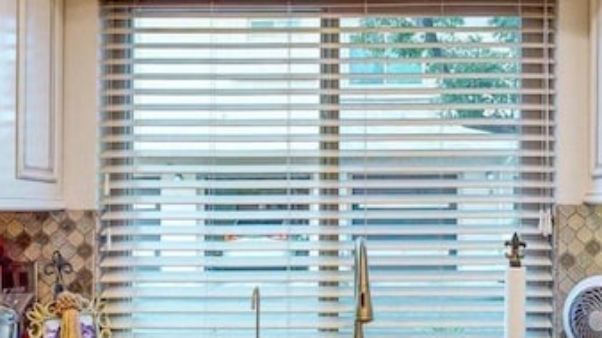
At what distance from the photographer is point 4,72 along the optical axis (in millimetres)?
1544

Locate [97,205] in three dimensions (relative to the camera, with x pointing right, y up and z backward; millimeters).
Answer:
(-637, -116, -1885)

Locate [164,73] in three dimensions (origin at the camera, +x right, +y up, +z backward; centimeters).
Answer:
(-43, 30, -191)

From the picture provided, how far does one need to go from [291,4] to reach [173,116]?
0.52 meters

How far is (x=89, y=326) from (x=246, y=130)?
0.74 metres

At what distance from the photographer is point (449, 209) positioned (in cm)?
186

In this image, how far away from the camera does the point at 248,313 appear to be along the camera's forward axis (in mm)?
1861

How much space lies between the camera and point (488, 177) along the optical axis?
6.08 ft

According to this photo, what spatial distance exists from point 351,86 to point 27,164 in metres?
0.97

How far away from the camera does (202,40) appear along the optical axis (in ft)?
6.31

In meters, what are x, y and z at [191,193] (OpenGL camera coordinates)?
(-0.34, -0.08, -1.89)

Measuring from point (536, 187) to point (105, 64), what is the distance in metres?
1.42

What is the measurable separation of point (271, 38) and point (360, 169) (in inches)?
20.0

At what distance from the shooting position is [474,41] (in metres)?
1.88

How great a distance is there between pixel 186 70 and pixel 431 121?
80cm

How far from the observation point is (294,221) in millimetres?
1878

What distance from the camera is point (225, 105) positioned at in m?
1.89

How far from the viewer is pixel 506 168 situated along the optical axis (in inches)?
72.2
